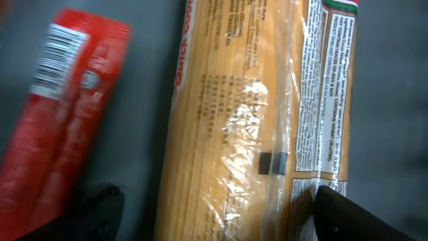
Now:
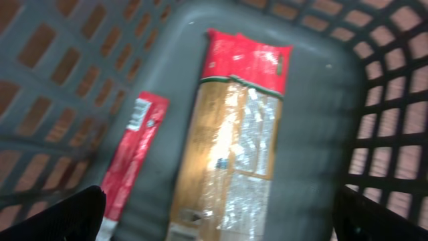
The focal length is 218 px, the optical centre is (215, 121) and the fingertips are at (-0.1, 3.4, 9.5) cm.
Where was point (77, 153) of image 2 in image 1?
out of view
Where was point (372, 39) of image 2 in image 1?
out of view
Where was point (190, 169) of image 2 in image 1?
[196, 189]
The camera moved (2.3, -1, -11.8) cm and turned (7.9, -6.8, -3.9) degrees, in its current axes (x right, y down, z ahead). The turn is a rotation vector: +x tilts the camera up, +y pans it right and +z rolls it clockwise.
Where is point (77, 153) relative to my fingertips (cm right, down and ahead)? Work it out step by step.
Match in image 1: out of view, so can't triangulate
Depth ≈ 18.4 cm
Right of the camera ≈ -11.8 cm
Down from the camera ≈ 2.8 cm
From the fingertips = (right, down, depth) - fingertips = (-11.8, 2.8, 18.4) - (-0.1, 3.4, 9.5) = (-11.7, -0.6, 8.9) cm
If I closed now, would that point be between the fingertips? no
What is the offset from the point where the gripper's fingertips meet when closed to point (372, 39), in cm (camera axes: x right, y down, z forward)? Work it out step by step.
Match in image 1: out of view, so can't triangulate
Depth ≈ 21.4 cm
Right of the camera ≈ 15.7 cm
Down from the camera ≈ -8.2 cm
From the fingertips = (right, down, depth) - fingertips = (15.7, -8.2, 21.4) - (-0.1, 3.4, 9.5) = (15.8, -11.6, 11.9) cm
If I closed now, would that point be between the fingertips? no
